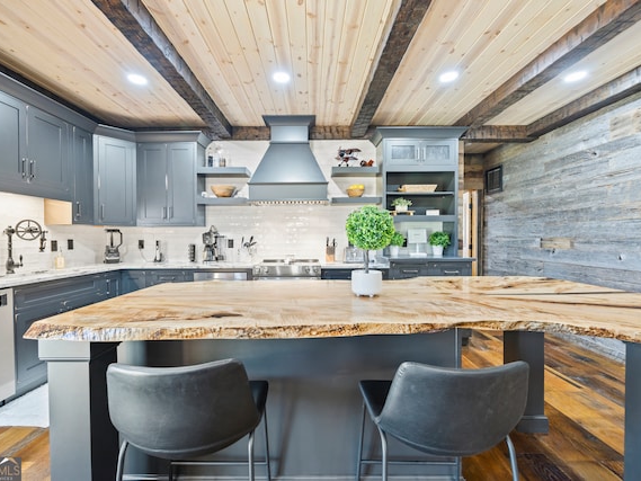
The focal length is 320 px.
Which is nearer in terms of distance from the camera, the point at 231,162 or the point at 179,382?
the point at 179,382

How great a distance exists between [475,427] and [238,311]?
2.96 ft

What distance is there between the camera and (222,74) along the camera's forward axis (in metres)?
2.83

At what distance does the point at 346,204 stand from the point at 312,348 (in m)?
3.07

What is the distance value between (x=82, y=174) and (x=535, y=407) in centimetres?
466

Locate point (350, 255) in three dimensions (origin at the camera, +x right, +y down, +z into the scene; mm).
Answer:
(402, 200, 4287)

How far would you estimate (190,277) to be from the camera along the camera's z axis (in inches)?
146

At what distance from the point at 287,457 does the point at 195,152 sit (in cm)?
355

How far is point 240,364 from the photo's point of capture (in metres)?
0.99

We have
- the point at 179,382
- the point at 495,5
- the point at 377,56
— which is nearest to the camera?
the point at 179,382

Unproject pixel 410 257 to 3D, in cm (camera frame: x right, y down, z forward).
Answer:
(116, 22, 412)

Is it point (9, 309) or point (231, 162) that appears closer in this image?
point (9, 309)

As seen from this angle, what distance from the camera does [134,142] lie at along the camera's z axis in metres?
3.89

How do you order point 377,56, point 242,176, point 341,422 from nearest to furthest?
point 341,422 → point 377,56 → point 242,176

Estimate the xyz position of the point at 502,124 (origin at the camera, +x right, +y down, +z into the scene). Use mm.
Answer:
(2396, -1529, 4246)

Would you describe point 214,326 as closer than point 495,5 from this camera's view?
Yes

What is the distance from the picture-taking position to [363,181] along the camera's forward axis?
14.7ft

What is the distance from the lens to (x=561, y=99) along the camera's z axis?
3483 millimetres

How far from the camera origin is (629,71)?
2.93 meters

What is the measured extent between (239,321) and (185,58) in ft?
8.04

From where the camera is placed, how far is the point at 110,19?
1934mm

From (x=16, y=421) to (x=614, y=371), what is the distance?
4920mm

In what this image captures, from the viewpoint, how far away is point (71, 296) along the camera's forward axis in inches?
114
